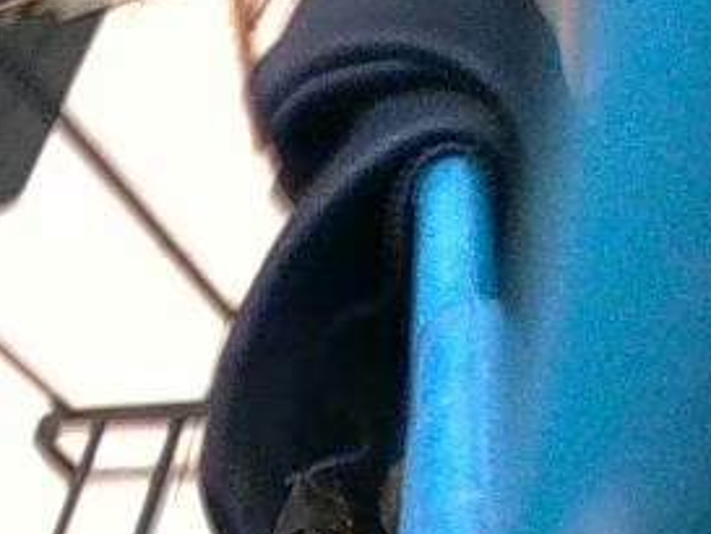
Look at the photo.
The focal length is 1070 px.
### Under 16 cm from the camera, the surface at (423,238)? Answer yes or no.
yes

### So how far away from us is the surface at (579,300) in this picture in cm?
around 6.4 cm

### i need the depth for the surface at (621,324)
[cm]
around 6.3 cm

